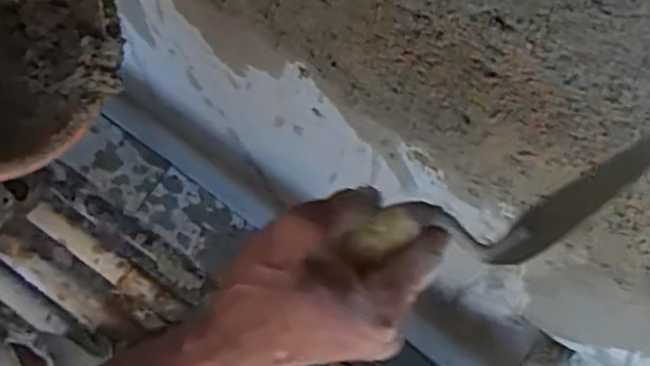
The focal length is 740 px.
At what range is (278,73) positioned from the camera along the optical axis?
3.377 feet

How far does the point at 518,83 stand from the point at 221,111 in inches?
38.95

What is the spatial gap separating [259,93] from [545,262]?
0.52m

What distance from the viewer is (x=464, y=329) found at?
197.0 cm

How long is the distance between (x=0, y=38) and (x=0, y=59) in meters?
0.03

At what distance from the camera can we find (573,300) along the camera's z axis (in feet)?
3.33

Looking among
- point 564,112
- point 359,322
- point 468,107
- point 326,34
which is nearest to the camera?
point 359,322

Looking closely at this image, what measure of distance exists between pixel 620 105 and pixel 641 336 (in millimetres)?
546

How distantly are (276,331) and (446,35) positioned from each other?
0.31 m

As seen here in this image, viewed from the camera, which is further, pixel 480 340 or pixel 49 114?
pixel 480 340

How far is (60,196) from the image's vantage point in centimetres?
140.4

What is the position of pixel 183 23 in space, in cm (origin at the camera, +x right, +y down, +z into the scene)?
(-21.9, -24.8, 113.2)

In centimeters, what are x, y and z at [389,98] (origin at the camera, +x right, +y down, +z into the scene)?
(7.1, -9.4, 80.8)

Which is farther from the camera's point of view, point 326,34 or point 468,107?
point 326,34

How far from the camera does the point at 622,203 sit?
25.89 inches

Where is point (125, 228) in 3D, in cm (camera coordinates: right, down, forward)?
(-38.0, 8.5, 142.3)

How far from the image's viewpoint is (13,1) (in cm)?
75.7

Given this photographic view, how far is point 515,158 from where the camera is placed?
0.71m

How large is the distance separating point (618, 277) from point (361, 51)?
0.37 m

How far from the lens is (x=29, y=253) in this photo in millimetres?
1395

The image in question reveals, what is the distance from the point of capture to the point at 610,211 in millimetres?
683

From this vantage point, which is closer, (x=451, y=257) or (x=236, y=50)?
(x=236, y=50)

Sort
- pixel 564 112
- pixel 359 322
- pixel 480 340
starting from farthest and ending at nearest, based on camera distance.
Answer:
1. pixel 480 340
2. pixel 564 112
3. pixel 359 322
